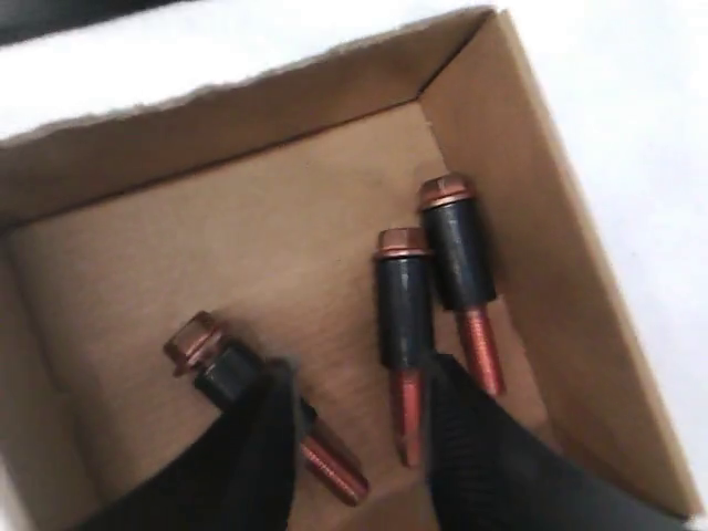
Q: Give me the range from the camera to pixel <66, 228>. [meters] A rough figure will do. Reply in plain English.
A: The depth of pixel <66, 228> is 0.17m.
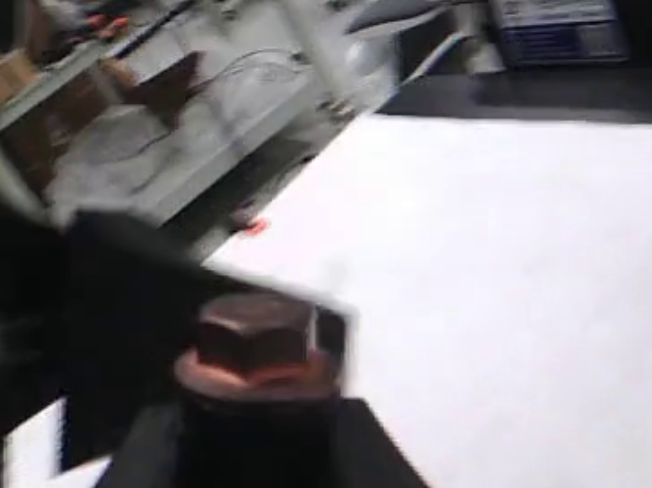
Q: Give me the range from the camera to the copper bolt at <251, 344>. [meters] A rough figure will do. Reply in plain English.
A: The depth of the copper bolt at <251, 344> is 0.11m.
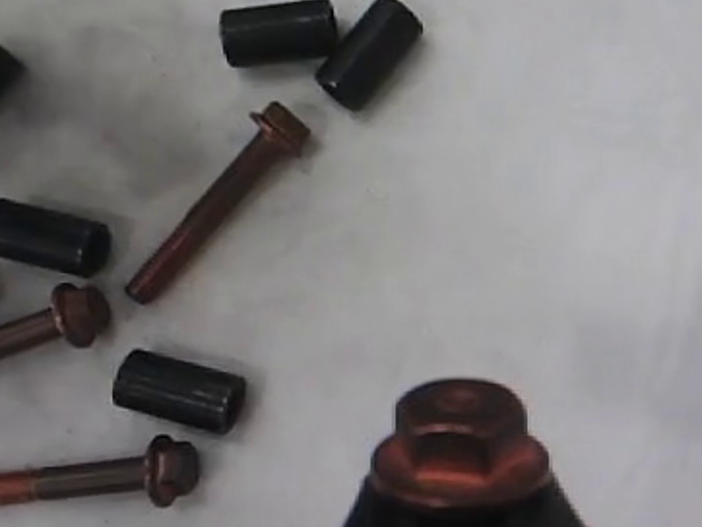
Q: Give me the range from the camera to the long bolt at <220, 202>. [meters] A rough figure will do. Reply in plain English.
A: The depth of the long bolt at <220, 202> is 0.30m.
